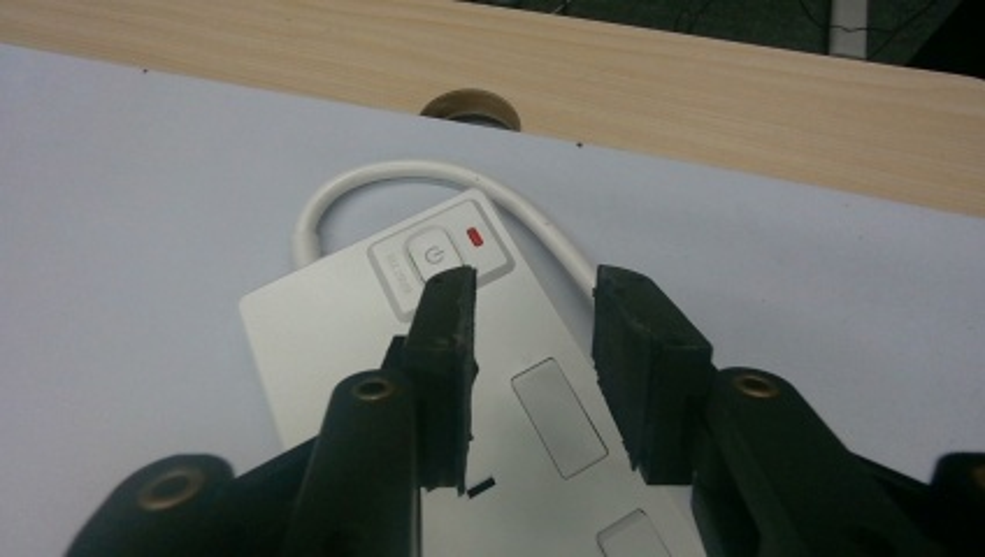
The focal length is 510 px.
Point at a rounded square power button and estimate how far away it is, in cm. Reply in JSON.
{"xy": [433, 251], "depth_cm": 15.3}
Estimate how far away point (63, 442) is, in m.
0.162
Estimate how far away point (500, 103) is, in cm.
24.1
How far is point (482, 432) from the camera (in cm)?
13.3
